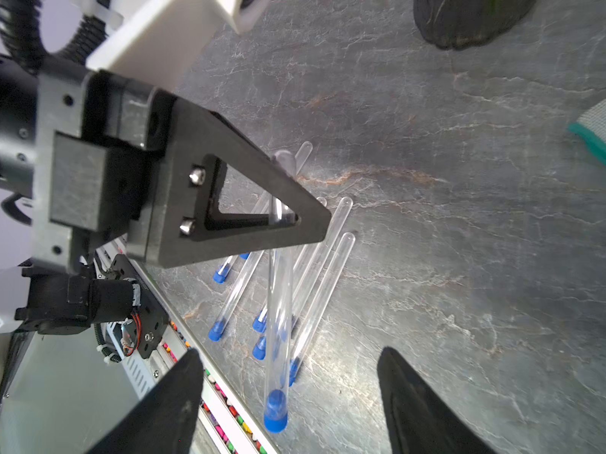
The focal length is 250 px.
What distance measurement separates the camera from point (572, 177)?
205 millimetres

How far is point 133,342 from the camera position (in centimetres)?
39.2

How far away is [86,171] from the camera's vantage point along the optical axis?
0.070 m

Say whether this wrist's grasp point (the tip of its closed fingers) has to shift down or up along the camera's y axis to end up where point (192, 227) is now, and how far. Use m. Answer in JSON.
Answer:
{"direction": "up", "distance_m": 0.048}

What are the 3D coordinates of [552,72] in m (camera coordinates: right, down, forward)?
(0.209, -0.122, 0.223)

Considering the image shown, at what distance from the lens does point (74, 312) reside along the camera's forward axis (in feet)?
1.035

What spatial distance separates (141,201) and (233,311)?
259mm

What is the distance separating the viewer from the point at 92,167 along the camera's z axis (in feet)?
0.229

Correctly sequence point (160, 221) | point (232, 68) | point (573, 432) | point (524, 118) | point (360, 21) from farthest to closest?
point (232, 68) > point (360, 21) > point (524, 118) > point (573, 432) > point (160, 221)

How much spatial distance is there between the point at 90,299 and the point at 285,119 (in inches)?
14.16

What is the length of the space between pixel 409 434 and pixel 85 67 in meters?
0.132

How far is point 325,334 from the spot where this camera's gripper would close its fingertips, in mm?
180

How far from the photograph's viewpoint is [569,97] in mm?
215

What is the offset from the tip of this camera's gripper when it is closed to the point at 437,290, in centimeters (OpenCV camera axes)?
(12.1, 0.3, 13.4)

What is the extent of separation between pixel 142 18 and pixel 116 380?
1.661 ft

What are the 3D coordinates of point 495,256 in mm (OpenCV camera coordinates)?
(156, 22, 217)

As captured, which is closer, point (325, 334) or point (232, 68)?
point (325, 334)

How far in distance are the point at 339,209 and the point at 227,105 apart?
0.898 feet

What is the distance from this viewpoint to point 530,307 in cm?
20.2

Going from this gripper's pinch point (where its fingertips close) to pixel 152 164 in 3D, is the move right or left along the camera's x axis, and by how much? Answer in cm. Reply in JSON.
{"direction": "left", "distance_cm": 4.9}

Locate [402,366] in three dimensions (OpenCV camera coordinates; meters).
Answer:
(0.032, 0.042, 0.084)

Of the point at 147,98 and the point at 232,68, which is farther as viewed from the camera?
the point at 232,68

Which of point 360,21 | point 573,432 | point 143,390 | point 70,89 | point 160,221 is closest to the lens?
point 70,89

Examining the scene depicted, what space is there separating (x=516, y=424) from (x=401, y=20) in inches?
14.70

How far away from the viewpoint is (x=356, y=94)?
1.001ft

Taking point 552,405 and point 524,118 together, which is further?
point 524,118

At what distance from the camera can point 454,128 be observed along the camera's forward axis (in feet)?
0.818
